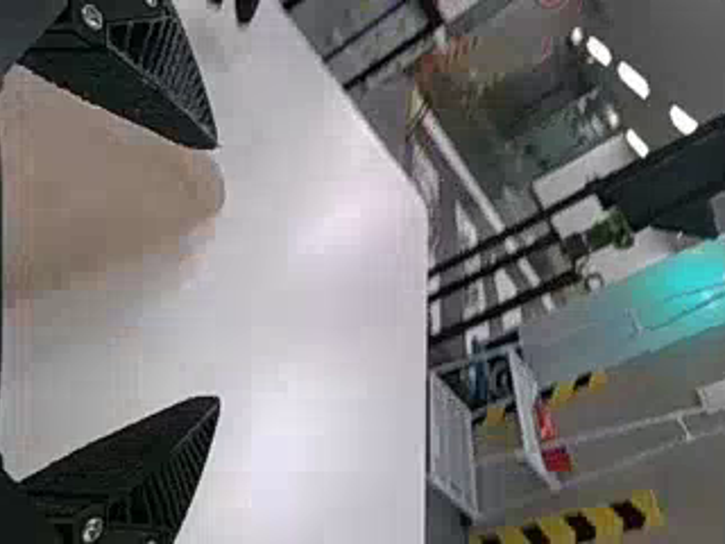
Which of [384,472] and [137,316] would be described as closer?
[137,316]

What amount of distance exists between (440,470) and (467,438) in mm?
392

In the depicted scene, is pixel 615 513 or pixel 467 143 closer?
pixel 615 513

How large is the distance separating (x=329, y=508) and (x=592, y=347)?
229.7 cm

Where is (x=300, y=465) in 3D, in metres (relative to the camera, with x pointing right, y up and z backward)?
(-0.044, -0.140, -0.363)

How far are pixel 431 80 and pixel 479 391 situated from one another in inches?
145.97

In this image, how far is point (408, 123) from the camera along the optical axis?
459.9cm

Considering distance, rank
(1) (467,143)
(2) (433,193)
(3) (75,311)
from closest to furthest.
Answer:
1. (3) (75,311)
2. (2) (433,193)
3. (1) (467,143)

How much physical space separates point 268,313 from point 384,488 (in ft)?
0.60

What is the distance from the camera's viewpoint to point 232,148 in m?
0.48

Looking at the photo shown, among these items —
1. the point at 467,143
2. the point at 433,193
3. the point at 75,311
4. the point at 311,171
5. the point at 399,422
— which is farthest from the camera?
the point at 467,143

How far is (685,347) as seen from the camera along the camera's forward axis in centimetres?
206.2

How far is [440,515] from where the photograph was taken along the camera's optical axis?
2.03m

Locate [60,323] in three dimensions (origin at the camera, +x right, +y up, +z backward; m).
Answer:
(-0.154, -0.026, -0.268)

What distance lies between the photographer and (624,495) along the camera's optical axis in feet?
6.00

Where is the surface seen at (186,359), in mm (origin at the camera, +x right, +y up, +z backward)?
(-111, -56, -326)

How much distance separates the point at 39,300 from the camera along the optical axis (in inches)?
10.39

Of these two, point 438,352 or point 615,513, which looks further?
point 438,352

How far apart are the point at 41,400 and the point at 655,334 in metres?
2.46

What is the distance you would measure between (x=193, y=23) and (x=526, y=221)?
1925 millimetres

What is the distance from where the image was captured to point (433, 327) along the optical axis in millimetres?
2812

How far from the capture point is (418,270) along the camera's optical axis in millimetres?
731

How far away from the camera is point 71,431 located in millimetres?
251
